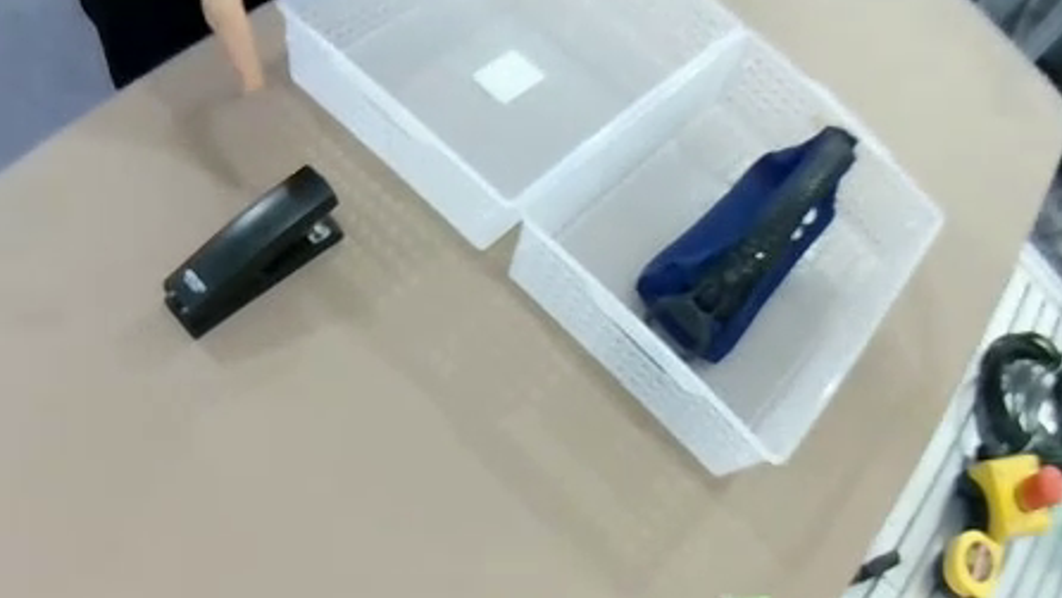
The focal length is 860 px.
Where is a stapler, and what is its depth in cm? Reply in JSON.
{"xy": [255, 251], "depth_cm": 48.6}
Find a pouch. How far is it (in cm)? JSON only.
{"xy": [748, 241], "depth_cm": 49.3}
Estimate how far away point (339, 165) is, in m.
0.571
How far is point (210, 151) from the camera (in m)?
0.558
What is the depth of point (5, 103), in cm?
158.5
